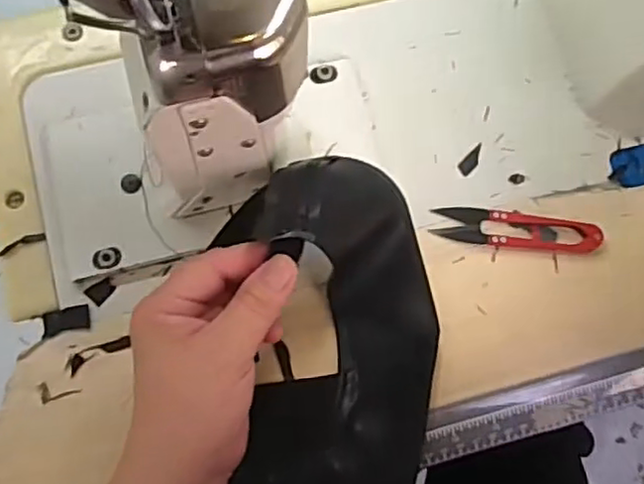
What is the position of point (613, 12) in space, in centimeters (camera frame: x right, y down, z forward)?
(17.1, -13.5, 38.5)

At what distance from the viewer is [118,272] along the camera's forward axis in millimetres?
391

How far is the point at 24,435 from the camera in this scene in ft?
1.209

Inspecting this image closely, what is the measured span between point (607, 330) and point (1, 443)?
358 millimetres

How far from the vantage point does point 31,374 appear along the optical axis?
0.381m

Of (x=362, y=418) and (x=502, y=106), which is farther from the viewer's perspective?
(x=502, y=106)

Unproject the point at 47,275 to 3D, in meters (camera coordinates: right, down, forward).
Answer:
(-0.166, 0.020, 0.396)

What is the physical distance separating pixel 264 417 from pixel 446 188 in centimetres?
18.0

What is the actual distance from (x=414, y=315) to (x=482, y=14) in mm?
214

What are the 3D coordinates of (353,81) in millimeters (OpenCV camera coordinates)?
(20, -104, 426)

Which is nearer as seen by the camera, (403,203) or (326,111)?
(403,203)

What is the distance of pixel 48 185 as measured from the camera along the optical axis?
15.93 inches

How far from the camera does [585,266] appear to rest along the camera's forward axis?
0.408 meters

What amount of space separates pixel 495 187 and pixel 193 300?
0.215 m

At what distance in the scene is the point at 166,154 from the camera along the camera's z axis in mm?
328

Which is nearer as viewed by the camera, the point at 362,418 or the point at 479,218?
the point at 362,418

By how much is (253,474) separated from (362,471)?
0.060m

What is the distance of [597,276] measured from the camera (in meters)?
0.407

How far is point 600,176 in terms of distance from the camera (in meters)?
0.424

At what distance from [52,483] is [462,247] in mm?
273

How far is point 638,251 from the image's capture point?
41.1cm
